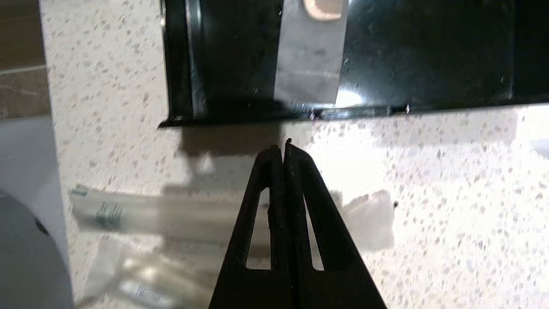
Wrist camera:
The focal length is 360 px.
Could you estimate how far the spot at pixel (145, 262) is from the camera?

9.8 inches from the camera.

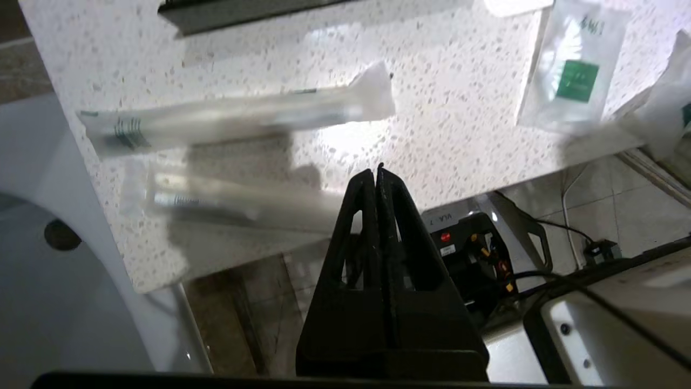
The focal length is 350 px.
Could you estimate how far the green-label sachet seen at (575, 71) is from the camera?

10.5 inches from the camera.

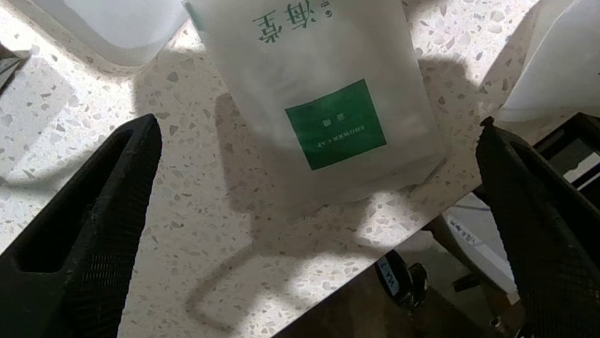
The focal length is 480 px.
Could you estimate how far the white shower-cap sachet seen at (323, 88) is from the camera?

6.3 inches from the camera.

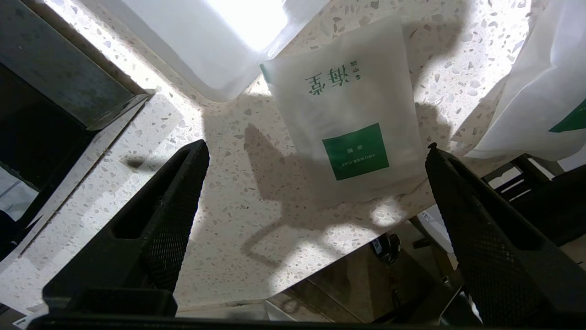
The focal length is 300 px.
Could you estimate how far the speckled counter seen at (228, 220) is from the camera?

8.3 inches from the camera.

